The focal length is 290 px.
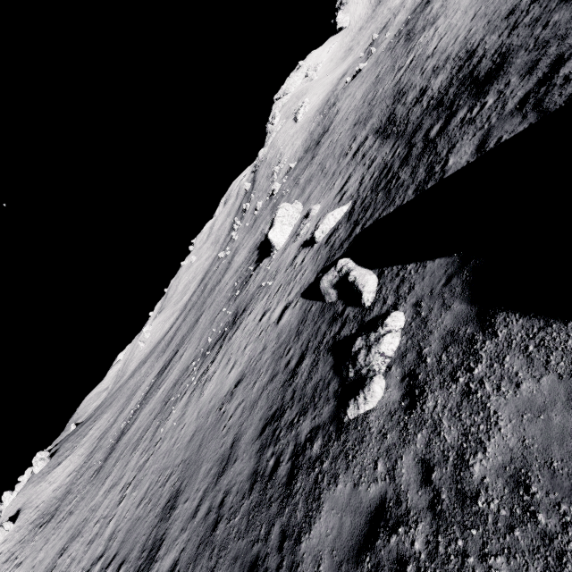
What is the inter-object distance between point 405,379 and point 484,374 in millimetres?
1674

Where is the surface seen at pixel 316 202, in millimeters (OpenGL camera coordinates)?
(2855, 7738, -26484)

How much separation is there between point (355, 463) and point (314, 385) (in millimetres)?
3307

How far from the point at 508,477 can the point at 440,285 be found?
13.6ft

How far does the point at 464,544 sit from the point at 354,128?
36094mm

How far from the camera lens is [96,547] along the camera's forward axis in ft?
60.5

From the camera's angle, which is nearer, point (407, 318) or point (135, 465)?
point (407, 318)

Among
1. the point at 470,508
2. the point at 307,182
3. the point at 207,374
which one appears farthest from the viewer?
the point at 307,182

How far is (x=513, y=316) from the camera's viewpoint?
497 cm

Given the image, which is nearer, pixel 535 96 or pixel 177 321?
pixel 535 96

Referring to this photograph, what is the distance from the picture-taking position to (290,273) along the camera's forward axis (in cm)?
2000

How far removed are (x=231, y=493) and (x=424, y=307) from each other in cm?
877

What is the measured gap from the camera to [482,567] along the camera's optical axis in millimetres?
3578

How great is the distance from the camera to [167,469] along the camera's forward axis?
1670 centimetres

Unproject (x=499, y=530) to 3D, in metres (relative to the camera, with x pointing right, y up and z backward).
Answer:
(2.71, -3.10, -3.63)

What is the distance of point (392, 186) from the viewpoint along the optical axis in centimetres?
1371

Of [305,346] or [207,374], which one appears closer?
[305,346]

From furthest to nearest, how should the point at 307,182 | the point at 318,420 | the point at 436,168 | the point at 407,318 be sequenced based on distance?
the point at 307,182
the point at 436,168
the point at 318,420
the point at 407,318

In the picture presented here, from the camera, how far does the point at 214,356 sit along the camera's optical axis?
23578 mm

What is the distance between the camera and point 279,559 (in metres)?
6.37

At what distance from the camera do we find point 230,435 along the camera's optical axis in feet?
41.5

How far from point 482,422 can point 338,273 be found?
803 cm

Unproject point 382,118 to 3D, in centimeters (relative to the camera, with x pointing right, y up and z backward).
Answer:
(835, 1457, -2486)
